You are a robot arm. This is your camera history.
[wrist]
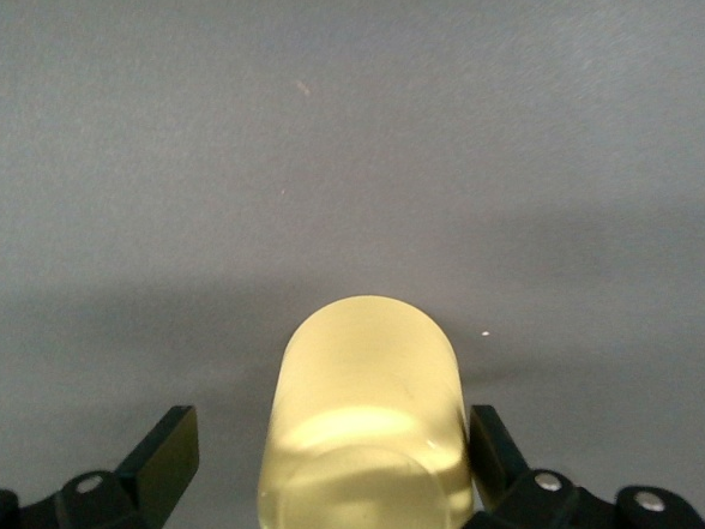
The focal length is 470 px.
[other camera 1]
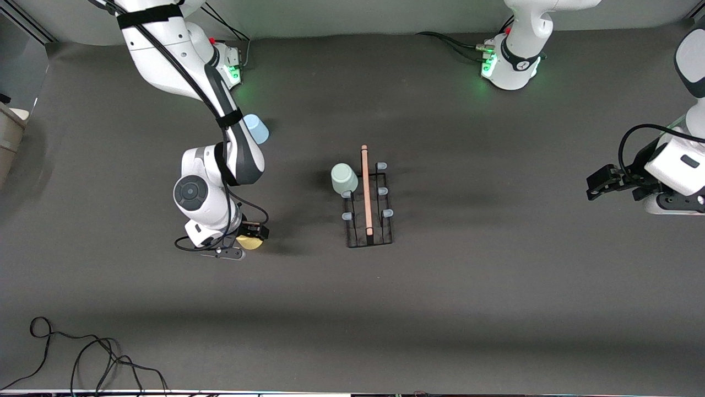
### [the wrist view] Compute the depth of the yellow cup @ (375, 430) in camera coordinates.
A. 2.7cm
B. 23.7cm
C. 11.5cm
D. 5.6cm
C.

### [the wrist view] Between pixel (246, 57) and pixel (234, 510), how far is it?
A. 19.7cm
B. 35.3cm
A.

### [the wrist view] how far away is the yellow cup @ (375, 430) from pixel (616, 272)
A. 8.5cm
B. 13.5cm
B.

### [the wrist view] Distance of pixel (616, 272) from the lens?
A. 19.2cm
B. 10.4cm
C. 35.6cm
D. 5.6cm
A.

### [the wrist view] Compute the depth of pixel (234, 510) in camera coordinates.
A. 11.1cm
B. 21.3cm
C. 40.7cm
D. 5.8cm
B.

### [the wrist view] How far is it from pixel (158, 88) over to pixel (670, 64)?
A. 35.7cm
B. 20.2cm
B.

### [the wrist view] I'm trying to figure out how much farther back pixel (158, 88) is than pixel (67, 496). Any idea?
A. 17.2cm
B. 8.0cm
B.

